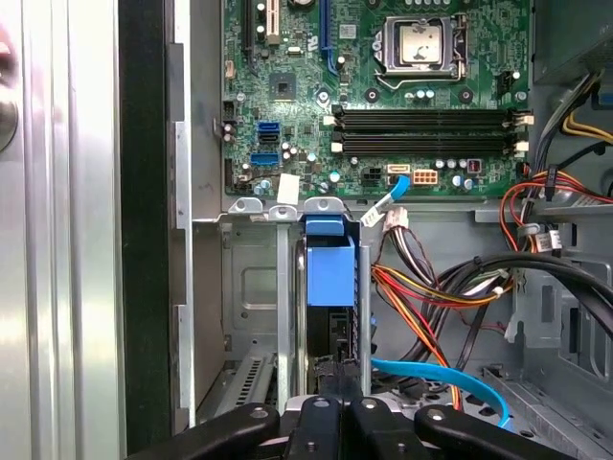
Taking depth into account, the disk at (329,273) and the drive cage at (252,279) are 6.6 inches apart.
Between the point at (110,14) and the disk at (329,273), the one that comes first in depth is the disk at (329,273).
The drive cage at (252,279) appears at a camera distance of 12.8 inches.
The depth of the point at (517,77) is 11.5 inches.
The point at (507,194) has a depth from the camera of 11.3 inches.
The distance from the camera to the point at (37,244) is 13.0 inches.
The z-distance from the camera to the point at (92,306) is 13.0 inches.
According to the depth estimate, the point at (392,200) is 10.1 inches from the camera.
